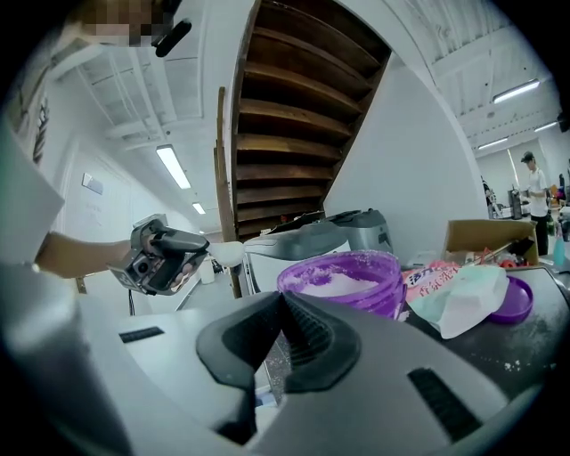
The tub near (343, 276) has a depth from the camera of 0.24 metres.
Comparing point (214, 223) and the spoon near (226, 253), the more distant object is point (214, 223).
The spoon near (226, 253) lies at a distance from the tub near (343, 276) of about 0.21 metres.
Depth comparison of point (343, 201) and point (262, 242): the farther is point (343, 201).
